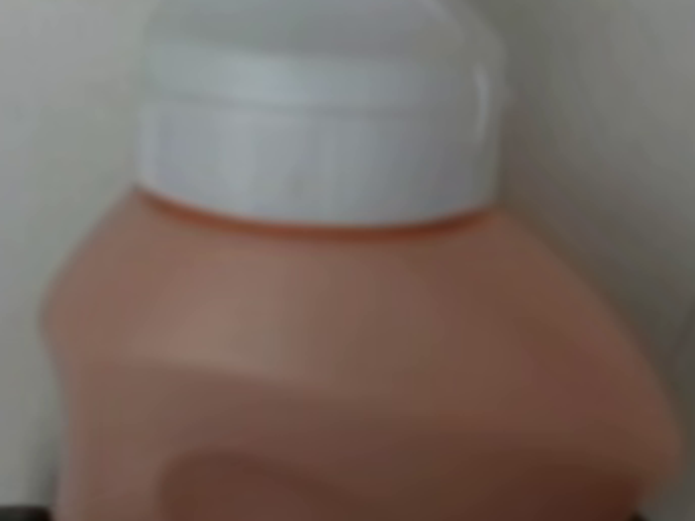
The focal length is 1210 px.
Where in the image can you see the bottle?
[342,433]

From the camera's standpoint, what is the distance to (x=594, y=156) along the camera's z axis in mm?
118

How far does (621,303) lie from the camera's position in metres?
0.12

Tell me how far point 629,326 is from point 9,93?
63 mm

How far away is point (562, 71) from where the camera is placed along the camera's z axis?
0.12 meters

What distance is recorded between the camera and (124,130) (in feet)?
0.37

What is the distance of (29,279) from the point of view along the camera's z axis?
11.7cm

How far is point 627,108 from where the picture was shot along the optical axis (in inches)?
4.60

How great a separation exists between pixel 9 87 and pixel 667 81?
6.2 centimetres

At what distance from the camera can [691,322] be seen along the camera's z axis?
12.2cm

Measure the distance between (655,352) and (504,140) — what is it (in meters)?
0.03

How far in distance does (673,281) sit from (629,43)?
2.3 centimetres

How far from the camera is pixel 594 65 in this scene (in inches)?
4.56

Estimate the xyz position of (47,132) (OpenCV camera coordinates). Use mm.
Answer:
(-28, -12, 114)

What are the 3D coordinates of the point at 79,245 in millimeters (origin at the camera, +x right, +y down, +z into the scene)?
(-25, -1, 112)
